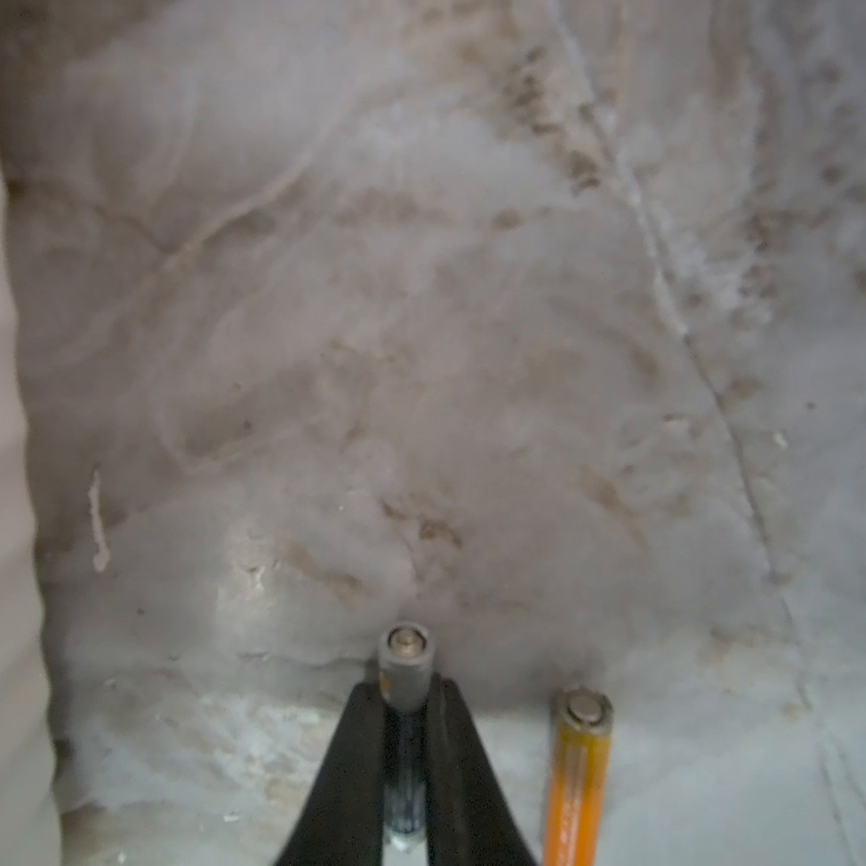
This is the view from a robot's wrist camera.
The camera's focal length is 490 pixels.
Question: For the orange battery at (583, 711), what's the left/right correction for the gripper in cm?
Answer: 3.2 cm to the right to line up with the orange battery at (583, 711).

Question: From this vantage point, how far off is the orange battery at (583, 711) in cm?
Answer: It's 9.1 cm away.

